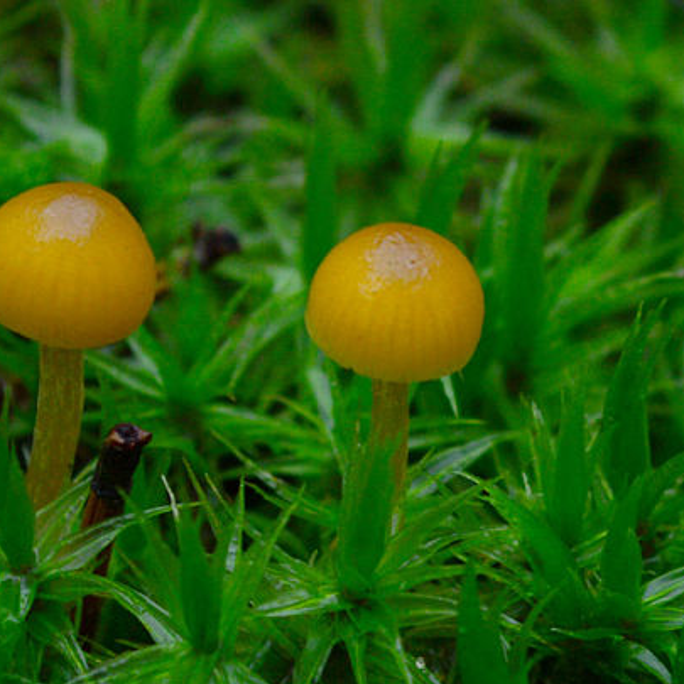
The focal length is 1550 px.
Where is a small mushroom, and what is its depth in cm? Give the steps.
Location: (63, 301)
Endpoints: (46, 504), (70, 183)
Span in the image = √((70 − 46)² + (504 − 183)²) = 322 px
Actual span ≈ 2.0 cm
Depth = focal length × actual span ÷ span in the image = 1550 × 2.0 ÷ 322 = 9.6 cm
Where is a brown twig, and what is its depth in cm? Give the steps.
Location: (110, 502)
Endpoints: (81, 637), (125, 424)
Span in the image = √((125 − 81)² + (637 − 424)²) = 217 px
Actual span ≈ 1.4 cm
Depth = focal length × actual span ÷ span in the image = 1550 × 1.4 ÷ 217 = 10.0 cm
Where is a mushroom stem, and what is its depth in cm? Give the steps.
Location: (54, 423)
Endpoints: (39, 509), (65, 350)
Span in the image = √((65 − 39)² + (509 − 350)²) = 161 px
Actual span ≈ 1.1 cm
Depth = focal length × actual span ÷ span in the image = 1550 × 1.1 ÷ 161 = 10.6 cm
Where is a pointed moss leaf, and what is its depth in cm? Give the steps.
Location: (517, 259)
Endpoints: (514, 367), (522, 151)
Span in the image = √((522 − 514)² + (367 − 151)²) = 216 px
Actual span ≈ 1.7 cm
Depth = focal length × actual span ÷ span in the image = 1550 × 1.7 ÷ 216 = 12.2 cm
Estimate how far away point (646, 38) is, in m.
0.150
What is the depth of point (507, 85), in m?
0.153
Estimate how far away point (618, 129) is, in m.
0.146
